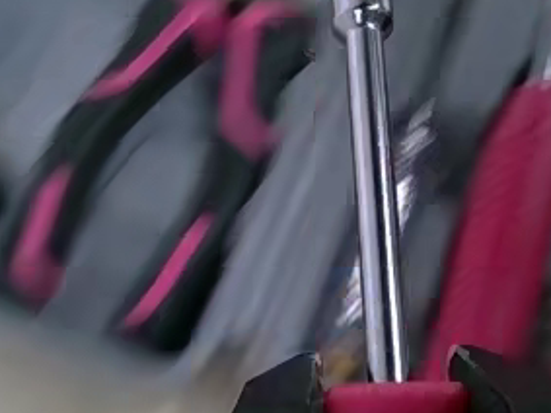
Between the surface at (36, 10) and the driver at (363, 123), the one more in the foreground is the driver at (363, 123).
The driver at (363, 123) and the surface at (10, 69) are 14.1cm apart.
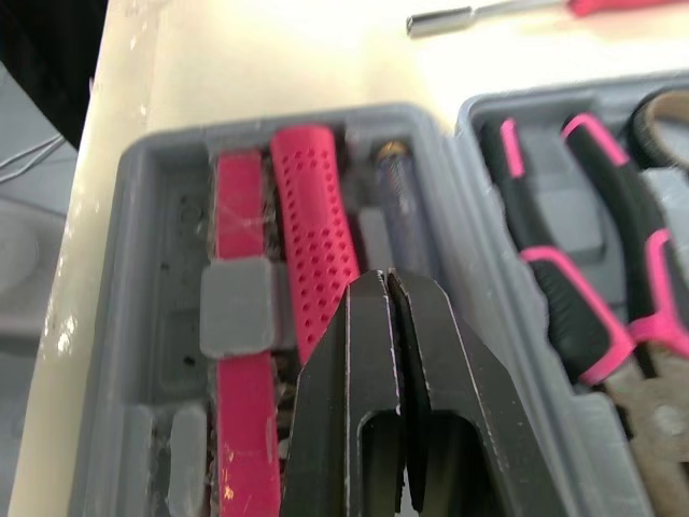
Between the surface at (446, 231) and the surface at (252, 96), the one more in the foreground is the surface at (446, 231).
The surface at (108, 442) and the surface at (346, 65) are 18.3cm apart.
